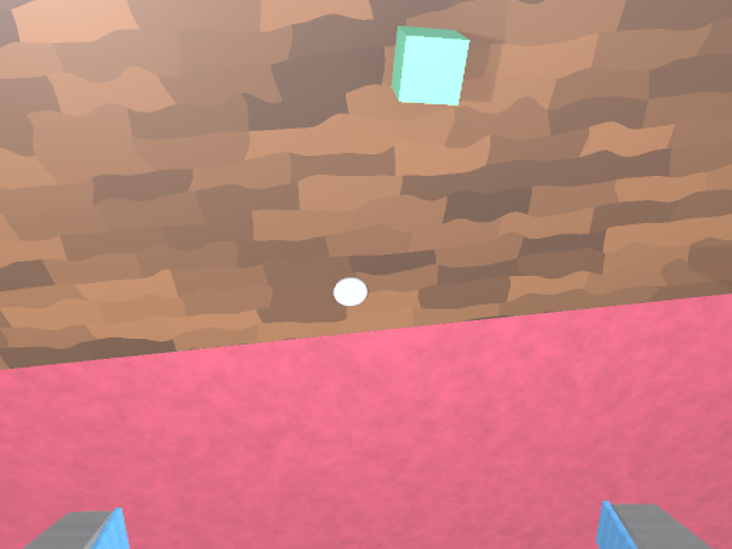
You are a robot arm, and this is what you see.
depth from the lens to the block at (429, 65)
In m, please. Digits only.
0.26
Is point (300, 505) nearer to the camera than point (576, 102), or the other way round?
point (576, 102)
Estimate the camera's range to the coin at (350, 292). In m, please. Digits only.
0.37
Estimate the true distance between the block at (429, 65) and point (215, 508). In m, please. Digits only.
1.69
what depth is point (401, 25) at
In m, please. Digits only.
0.28
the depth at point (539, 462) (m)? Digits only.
1.64
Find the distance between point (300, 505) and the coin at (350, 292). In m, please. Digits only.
1.50
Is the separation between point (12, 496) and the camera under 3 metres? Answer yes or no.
Yes.
